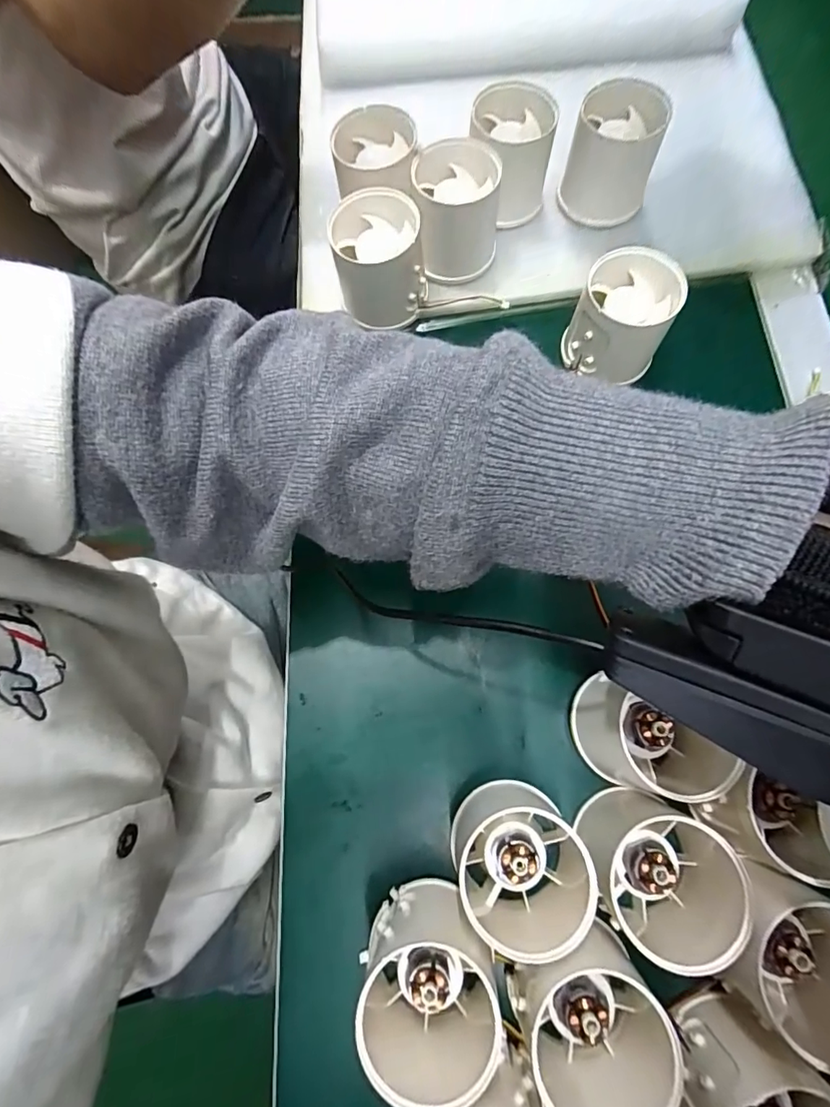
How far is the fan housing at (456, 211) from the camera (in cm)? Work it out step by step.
Opposite edges: (457, 137), (457, 285)
Real size: about 8.9 cm
Size in the image = 285 - 137 = 148 px
Focal length: about 490 px
Depth = focal length * real size / size in the image = 490 * 8.9 / 148 = 29.5 cm
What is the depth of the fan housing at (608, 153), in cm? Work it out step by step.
Opposite edges: (635, 78), (585, 227)
Real size: about 9.6 cm
Size in the image = sqrt((635 - 585)^2 + (227 - 78)^2) = 157 px
Depth = focal length * real size / size in the image = 490 * 9.6 / 157 = 30.0 cm
